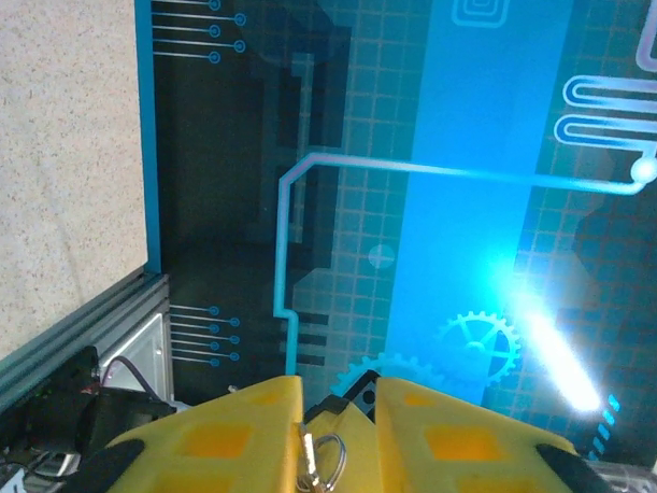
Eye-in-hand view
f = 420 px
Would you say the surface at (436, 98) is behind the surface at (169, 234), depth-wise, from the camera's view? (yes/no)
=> No.
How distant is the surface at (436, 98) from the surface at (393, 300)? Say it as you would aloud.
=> Three hundred thirty-nine millimetres.
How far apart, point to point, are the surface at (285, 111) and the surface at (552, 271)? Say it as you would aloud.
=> Five hundred eight millimetres.
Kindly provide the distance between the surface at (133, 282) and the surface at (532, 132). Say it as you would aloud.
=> Six hundred sixty-seven millimetres.
